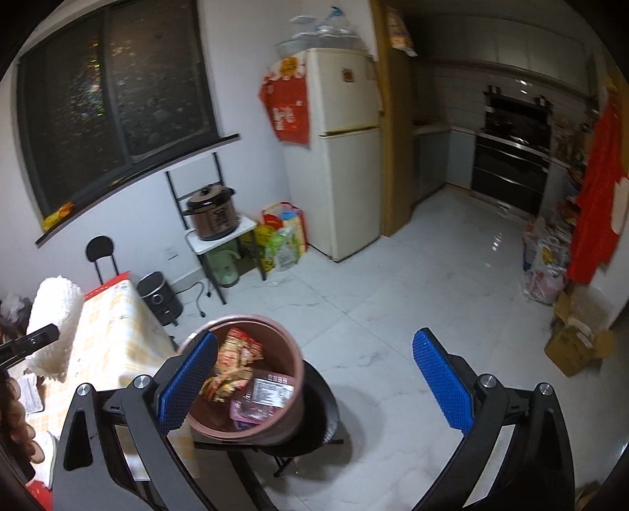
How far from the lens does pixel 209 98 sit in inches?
49.77

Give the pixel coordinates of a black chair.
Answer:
(101, 252)

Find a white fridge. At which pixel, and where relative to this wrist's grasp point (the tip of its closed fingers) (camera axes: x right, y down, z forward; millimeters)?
[342,157], offset (163, -619, 1137)

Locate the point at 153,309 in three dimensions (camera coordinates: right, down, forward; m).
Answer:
(-1.011, 0.299, 1.265)

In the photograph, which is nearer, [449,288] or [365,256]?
[449,288]

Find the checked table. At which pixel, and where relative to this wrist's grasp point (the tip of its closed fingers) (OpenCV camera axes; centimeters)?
(114, 326), offset (-44.9, 11.0, 26.4)

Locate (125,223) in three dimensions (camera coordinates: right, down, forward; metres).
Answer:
(-1.173, -0.241, 1.164)

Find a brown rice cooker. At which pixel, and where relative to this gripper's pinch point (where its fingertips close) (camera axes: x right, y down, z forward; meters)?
[214,212], offset (-0.515, -0.291, 1.045)

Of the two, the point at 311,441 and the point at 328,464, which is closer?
the point at 311,441

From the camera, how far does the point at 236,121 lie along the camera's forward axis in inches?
53.41

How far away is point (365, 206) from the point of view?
157.7cm

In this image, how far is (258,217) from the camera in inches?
70.81

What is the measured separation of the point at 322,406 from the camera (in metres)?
0.548

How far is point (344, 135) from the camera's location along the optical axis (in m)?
1.203

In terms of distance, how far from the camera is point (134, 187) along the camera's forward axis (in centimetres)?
111.9

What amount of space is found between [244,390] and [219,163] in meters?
1.447

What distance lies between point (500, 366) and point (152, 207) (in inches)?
85.98

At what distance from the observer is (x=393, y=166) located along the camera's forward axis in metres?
1.502

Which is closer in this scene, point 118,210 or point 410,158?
point 118,210

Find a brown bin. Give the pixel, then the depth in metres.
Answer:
(252, 377), 0.411 metres

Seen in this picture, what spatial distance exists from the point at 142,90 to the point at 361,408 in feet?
7.037

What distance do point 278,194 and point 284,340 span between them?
1.555 m
